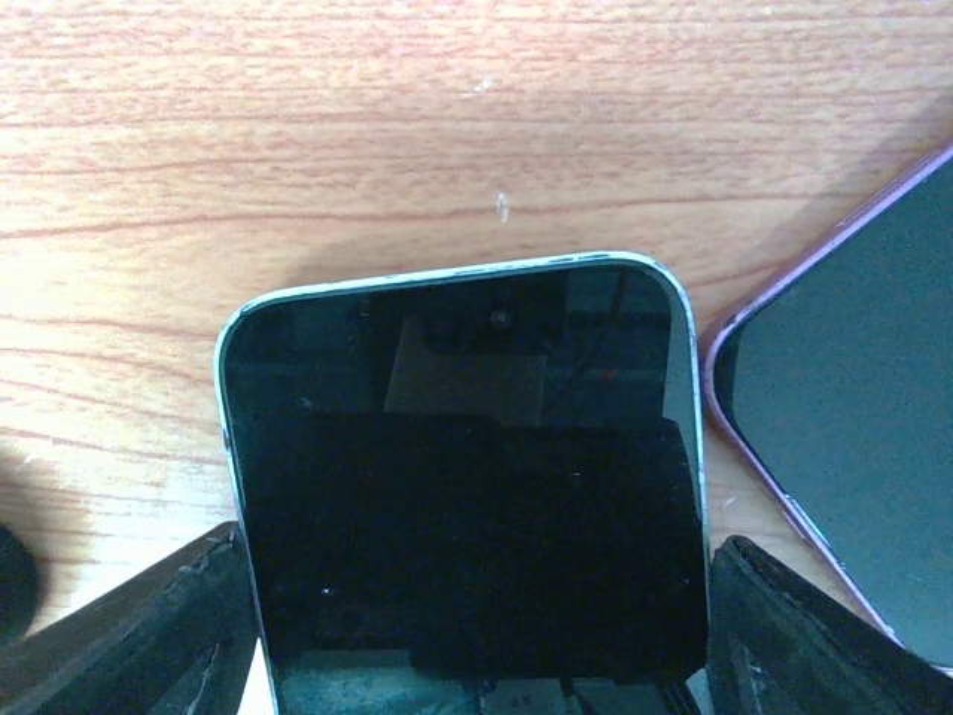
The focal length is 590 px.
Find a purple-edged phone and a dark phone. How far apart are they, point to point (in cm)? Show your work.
Purple-edged phone: at (828, 365), depth ≈ 9.0 cm
Dark phone: at (465, 446), depth ≈ 8.5 cm
Gap in the image plane ≈ 5.7 cm
Depth gap = 9.0 - 8.5 = 0.5 cm
Total distance = sqrt(gap in the image plane^2 + depth gap^2) = sqrt(5.7^2 + 0.5^2) = 5.7 cm
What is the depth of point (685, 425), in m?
0.09
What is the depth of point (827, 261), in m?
0.09
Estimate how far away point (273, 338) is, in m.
0.08
